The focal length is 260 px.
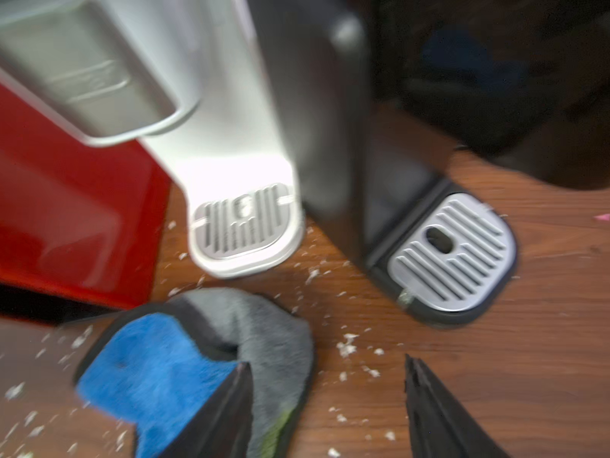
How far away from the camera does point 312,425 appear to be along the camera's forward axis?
195 millimetres

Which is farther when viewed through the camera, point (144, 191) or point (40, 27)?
point (144, 191)

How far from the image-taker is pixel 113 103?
116mm

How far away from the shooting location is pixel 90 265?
224 mm

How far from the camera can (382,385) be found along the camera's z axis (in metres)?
0.195

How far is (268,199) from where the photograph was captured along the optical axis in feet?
0.894

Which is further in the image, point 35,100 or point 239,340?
point 239,340

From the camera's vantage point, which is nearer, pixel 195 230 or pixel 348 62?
pixel 348 62

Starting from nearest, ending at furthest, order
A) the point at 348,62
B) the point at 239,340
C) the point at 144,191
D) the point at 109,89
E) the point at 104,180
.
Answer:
1. the point at 348,62
2. the point at 109,89
3. the point at 239,340
4. the point at 104,180
5. the point at 144,191

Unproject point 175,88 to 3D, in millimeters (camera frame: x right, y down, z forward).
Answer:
(-59, -60, 121)

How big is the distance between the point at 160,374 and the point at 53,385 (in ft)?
0.555

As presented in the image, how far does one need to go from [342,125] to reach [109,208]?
0.245 metres

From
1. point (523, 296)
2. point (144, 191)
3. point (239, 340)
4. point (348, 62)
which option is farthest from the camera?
point (144, 191)

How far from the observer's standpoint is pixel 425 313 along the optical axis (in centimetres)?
19.2

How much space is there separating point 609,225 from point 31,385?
556 mm

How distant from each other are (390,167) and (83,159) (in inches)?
10.38

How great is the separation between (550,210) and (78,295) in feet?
1.347

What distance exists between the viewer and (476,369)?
0.185 meters

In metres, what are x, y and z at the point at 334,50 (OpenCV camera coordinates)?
(0.011, -0.058, 0.089)

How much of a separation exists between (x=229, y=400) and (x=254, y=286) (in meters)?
0.187

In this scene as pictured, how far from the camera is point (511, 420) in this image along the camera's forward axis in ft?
0.550

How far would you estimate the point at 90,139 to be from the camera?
0.420ft

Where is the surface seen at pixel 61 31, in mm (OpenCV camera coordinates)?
(-82, -62, 92)
